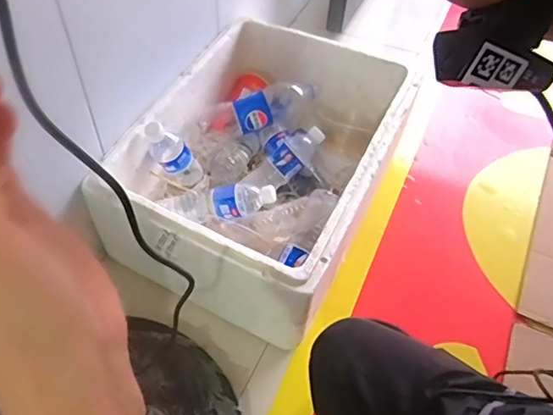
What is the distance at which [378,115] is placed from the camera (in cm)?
111.7

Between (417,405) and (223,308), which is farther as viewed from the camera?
(223,308)

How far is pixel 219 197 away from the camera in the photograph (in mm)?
953

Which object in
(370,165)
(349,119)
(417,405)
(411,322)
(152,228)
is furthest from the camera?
(349,119)

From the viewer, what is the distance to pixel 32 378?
0.163 m

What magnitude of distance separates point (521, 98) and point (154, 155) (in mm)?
830

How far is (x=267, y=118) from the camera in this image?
40.59 inches

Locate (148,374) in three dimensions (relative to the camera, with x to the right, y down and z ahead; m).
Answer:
(-0.212, 0.273, 0.820)

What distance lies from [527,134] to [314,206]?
573 millimetres

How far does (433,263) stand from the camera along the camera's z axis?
1.038m

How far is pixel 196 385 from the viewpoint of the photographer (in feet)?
2.702

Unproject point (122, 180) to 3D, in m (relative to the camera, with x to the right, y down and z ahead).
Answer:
(-0.266, -0.046, 0.848)

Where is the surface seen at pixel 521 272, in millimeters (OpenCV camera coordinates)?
(452, 121, 1028)

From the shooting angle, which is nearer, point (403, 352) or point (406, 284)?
point (403, 352)

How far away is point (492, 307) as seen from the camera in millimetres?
998

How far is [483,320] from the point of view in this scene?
3.246ft

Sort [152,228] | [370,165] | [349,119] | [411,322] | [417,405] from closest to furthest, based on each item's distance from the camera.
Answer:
1. [417,405]
2. [152,228]
3. [370,165]
4. [411,322]
5. [349,119]

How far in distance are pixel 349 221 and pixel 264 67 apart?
0.516 m

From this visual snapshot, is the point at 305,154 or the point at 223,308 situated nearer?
the point at 223,308

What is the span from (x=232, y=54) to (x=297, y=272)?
60.9 cm

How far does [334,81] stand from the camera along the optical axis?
1116mm

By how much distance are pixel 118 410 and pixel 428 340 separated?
34.71 inches

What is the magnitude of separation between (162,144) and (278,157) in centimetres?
22.7
